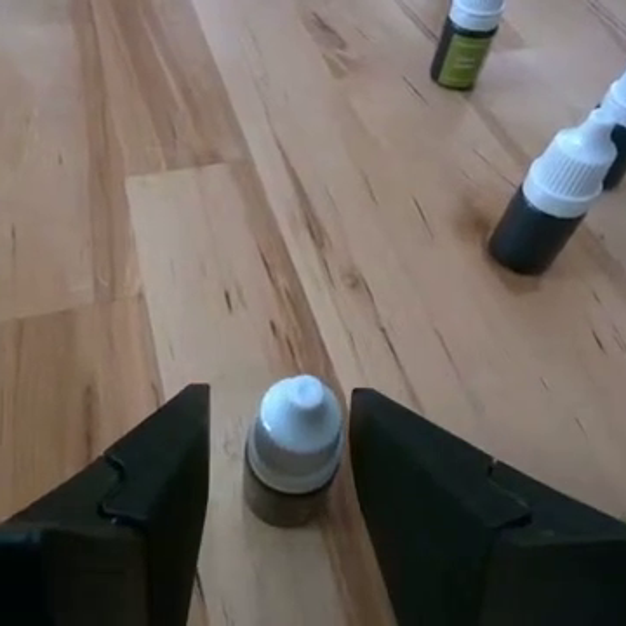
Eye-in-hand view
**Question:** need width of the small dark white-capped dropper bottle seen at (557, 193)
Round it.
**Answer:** 2 centimetres

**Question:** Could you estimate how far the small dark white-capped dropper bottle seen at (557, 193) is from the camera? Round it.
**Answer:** 14 centimetres

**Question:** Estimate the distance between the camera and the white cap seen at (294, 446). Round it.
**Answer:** 9 centimetres

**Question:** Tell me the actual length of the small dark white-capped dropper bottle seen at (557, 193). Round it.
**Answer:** 5 centimetres

